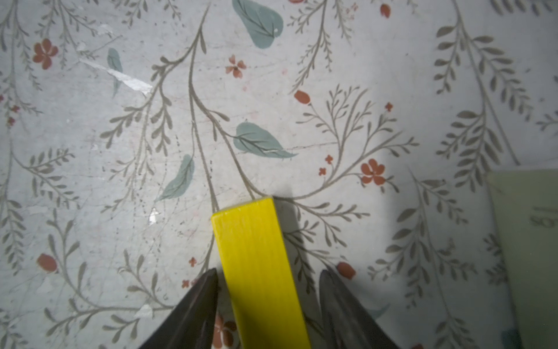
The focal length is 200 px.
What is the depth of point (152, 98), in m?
0.103
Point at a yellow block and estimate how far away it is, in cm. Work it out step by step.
Pixel: (256, 268)
Endpoints: (228, 288), (291, 272)
Apparent size = sqrt((291 - 228)^2 + (288 - 272)^2) = 65 px
True size ≈ 2.8 cm
Depth = focal length * true size / apparent size = 200 * 2.8 / 65 = 8.6 cm
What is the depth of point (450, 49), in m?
0.103
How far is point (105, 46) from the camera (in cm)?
10.4
